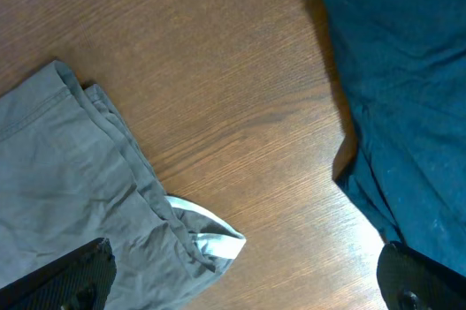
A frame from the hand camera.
Relative to the end effector, the grey garment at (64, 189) falls on the left.
To line the gripper up with the dark blue cloth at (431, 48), it needs to move 0.171 m to the right.
Looking down the gripper's axis, the fingertips are behind the grey garment by 0.209 m.
Along where the gripper points, the separation between its tips and the dark blue cloth is 0.209 m.
